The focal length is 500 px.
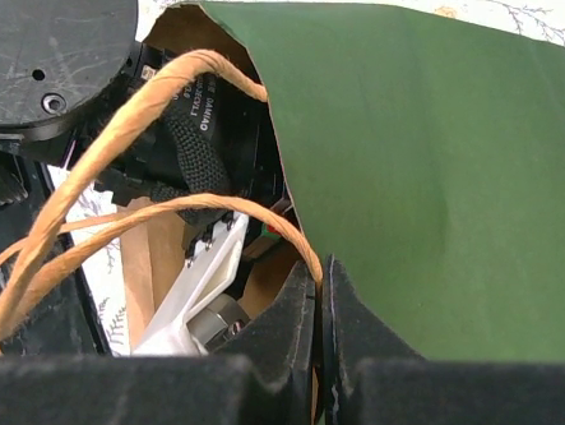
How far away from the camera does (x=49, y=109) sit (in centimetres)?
11.2

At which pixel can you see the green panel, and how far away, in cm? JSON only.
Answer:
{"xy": [466, 176], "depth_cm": 20.9}

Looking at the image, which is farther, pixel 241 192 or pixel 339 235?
pixel 241 192

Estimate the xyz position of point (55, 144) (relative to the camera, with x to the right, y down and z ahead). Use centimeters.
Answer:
(-7.5, -2.3, 17.2)

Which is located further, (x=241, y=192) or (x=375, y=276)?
(x=241, y=192)

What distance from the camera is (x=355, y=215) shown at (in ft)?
0.523

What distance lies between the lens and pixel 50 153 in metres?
0.175

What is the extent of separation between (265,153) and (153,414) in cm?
16.4

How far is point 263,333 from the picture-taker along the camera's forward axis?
3.60 inches

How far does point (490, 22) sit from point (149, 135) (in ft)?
1.120

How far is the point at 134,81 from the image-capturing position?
0.178 meters

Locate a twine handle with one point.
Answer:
[109,152]

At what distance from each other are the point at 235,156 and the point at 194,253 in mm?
47

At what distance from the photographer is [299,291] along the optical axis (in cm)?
11.5

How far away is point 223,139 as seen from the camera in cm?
19.3

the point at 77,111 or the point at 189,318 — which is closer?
the point at 77,111

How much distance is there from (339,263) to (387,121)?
0.236ft

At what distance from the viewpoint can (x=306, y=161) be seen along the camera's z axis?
0.507 feet

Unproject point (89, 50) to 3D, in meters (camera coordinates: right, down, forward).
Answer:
(-0.042, -0.036, 0.114)
